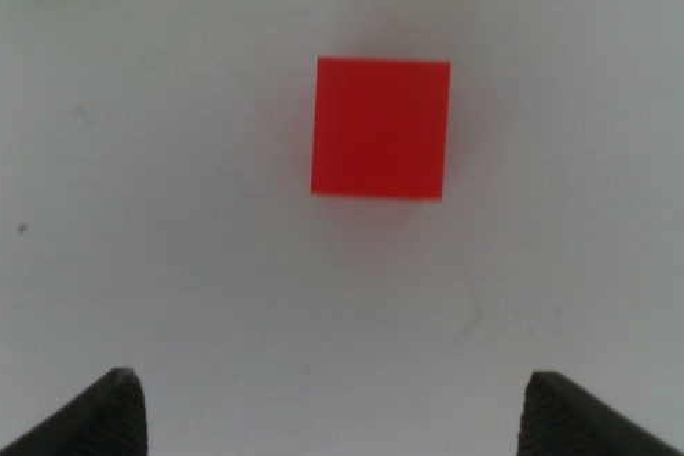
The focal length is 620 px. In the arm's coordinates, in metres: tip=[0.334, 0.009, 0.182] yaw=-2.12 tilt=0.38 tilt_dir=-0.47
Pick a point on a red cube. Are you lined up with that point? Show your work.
Red cube: at (383, 97)
Spot straight below the gripper: (323, 331)
Error right in the image ≈ 0.022 m
Error up in the image ≈ 0.091 m
Image right, in the arm's axes = (cos(yaw), sin(yaw)) = (cos(-2.12), sin(-2.12)) = (-0.522, -0.853)
Image up, in the arm's axes = (-sin(yaw), cos(yaw)) = (0.853, -0.522)
Move = error right × image right + error up × image up = 0.022 × (-0.522, -0.853) + 0.091 × (0.853, -0.522) = (0.066, -0.066) m
Goal = tip + move = (0.334, 0.009) + (0.066, -0.066) = (0.400, -0.057) m
Distance to move = √(0.066² + (-0.066)²) = 0.093 m
Lined up (within 0.02 m)? 0.093 ≥ 0.02, so no
